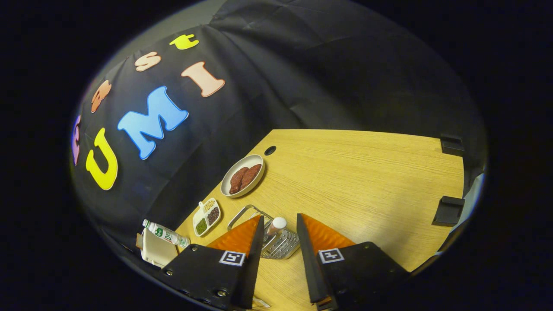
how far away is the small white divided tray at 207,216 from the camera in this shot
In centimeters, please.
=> 39.5 cm
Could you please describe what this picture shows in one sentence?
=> A fisheye view shows a gripper with two orange-lined fingers over a wooden table holding a dish of reddish-brown food, a small divided tray and a wire basket, with colourful letters on a black cloth behind.
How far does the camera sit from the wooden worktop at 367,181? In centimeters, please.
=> 22.7 cm
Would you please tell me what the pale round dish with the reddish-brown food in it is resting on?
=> The wooden table.
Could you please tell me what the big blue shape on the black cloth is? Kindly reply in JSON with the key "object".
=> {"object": "letter M"}
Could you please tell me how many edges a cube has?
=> A cube has twelve edges.
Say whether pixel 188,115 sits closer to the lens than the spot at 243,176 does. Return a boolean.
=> False
